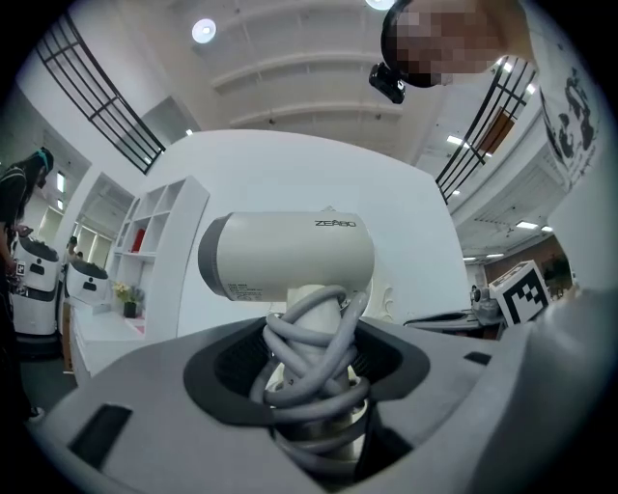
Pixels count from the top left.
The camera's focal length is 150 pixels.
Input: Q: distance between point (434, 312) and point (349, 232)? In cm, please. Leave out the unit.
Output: 89.6
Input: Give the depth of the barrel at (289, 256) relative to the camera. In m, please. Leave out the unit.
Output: 0.095
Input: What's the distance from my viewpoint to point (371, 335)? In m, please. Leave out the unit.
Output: 0.073
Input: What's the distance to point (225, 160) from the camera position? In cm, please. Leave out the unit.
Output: 124.3
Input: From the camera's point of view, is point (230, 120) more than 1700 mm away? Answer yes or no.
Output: Yes.
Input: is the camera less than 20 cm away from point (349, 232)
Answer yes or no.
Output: Yes.
